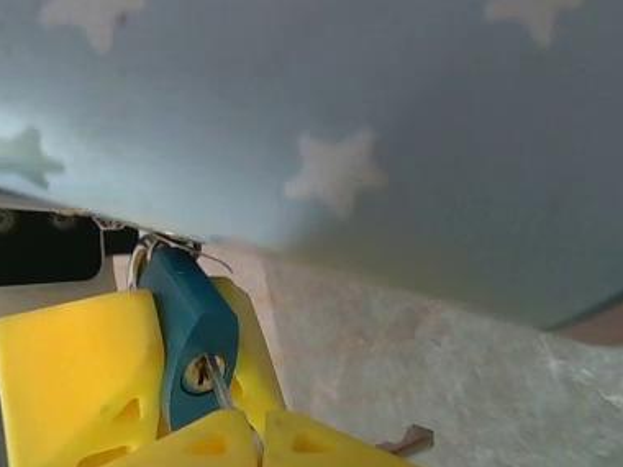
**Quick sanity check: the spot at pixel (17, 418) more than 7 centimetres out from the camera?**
yes

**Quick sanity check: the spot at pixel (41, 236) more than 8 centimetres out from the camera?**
yes

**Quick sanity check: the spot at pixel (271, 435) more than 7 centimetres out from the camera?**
yes

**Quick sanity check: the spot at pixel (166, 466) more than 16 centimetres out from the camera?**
no

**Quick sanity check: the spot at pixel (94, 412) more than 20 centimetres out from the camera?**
no

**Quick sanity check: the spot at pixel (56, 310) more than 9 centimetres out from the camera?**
yes

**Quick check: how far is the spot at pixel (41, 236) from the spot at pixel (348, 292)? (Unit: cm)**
22.9

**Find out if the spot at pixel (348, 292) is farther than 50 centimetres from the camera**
no

